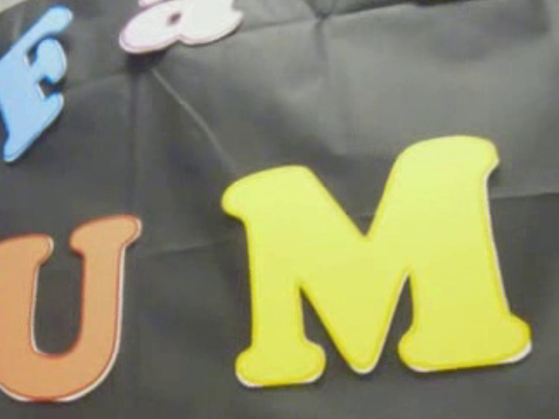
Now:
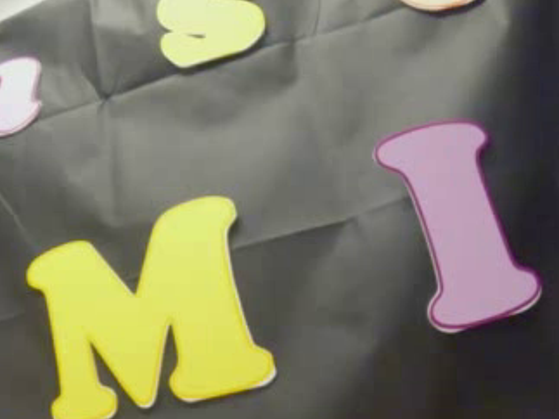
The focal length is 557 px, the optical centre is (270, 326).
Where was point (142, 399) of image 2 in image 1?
[360, 361]
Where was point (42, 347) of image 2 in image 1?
[233, 286]
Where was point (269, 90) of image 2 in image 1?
[519, 37]
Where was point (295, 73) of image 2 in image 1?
[546, 24]
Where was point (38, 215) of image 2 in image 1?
[240, 133]
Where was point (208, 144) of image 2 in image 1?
[452, 81]
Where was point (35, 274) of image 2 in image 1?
[233, 199]
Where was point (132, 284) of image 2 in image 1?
[362, 224]
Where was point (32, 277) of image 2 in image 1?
[228, 202]
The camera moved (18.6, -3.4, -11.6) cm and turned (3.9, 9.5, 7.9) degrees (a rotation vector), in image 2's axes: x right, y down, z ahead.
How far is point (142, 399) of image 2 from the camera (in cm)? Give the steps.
In image 1: (360, 361)
Lens distortion: too large to triangulate
Estimated depth ≈ 74.2 cm
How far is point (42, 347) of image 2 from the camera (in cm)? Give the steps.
In image 1: (233, 286)
Lens distortion: too large to triangulate
Estimated depth ≈ 80.7 cm
